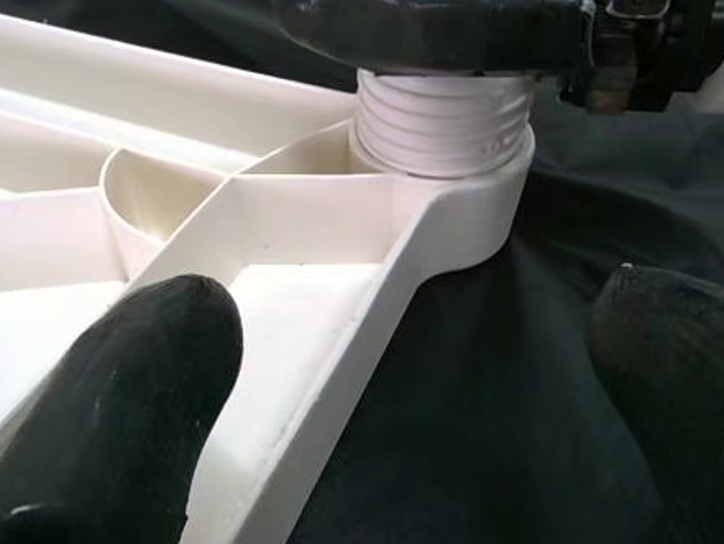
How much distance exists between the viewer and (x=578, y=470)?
145mm

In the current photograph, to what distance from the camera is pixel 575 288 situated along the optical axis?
18.7cm

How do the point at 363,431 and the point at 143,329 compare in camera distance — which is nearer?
the point at 143,329

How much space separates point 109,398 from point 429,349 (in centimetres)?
11.2

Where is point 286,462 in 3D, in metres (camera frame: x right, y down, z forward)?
(-0.013, 0.033, 0.115)

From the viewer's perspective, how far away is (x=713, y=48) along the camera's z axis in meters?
0.135

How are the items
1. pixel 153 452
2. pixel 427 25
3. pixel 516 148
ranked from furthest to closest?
pixel 516 148 → pixel 427 25 → pixel 153 452

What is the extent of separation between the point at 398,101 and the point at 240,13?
15.9cm

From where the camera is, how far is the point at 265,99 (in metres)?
0.194

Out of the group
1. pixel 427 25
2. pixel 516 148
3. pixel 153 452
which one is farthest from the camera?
pixel 516 148

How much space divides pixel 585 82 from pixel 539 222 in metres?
0.066

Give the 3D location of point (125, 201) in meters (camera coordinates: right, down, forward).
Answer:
(-0.060, -0.018, 0.168)

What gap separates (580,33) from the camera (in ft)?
0.426

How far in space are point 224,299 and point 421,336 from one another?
0.282 ft

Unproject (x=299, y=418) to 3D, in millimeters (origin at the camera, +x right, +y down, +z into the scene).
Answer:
(-11, 26, 117)

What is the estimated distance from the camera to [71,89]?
21.6cm

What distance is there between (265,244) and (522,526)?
0.286 feet

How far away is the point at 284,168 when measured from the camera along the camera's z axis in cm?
17.1

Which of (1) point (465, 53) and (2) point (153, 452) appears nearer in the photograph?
(2) point (153, 452)

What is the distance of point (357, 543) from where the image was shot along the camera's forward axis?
13.0cm

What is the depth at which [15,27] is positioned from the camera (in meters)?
0.215

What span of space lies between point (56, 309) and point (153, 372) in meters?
0.106

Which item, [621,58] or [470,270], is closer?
[621,58]
